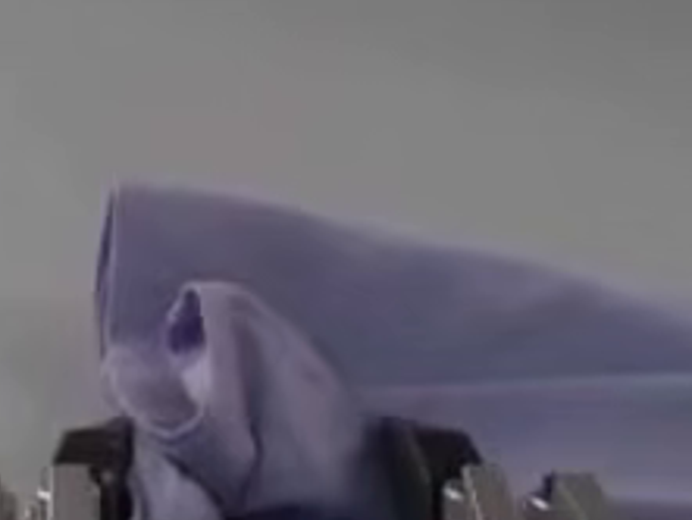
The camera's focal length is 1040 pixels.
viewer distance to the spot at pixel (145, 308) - 24.5 cm
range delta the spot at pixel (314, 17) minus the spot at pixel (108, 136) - 12.1 cm
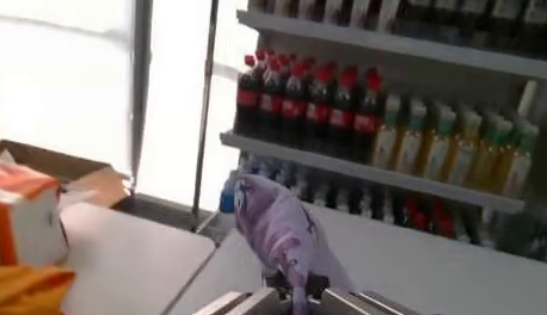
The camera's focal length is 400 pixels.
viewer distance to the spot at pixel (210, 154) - 175.0 cm
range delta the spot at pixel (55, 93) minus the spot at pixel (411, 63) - 78.5 cm
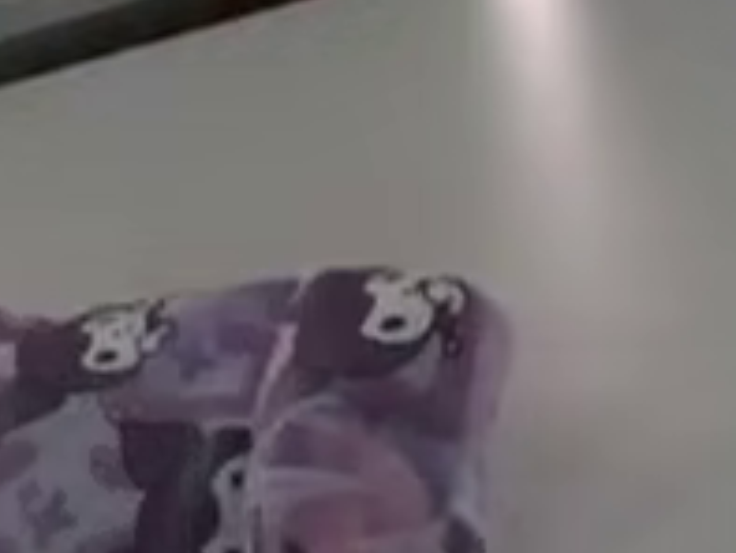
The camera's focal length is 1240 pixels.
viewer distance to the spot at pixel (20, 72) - 145.7 cm
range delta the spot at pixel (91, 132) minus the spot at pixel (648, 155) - 16.0 cm
